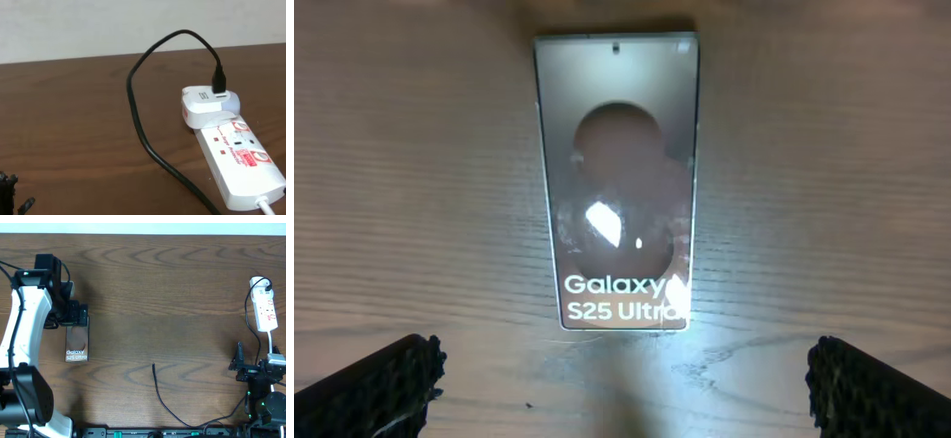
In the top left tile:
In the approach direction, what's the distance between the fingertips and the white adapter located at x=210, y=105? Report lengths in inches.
9.4 inches

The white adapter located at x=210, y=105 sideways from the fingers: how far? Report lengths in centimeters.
7.5 centimeters to the right

